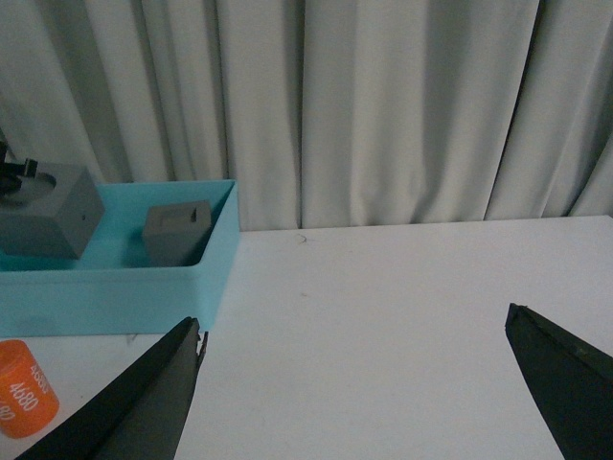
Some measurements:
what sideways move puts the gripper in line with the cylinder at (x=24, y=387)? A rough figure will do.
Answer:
left by 10 inches
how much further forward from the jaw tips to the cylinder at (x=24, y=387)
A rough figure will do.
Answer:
6 inches
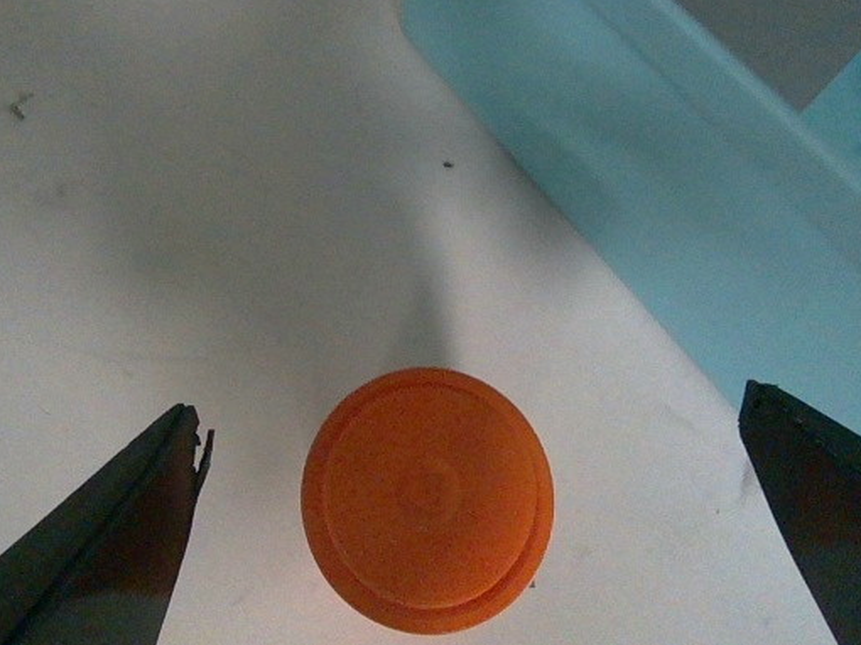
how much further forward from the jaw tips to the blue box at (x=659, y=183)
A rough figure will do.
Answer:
3 inches
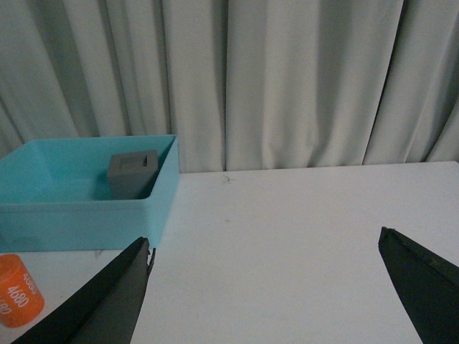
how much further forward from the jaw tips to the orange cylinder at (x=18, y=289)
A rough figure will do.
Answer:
6 inches
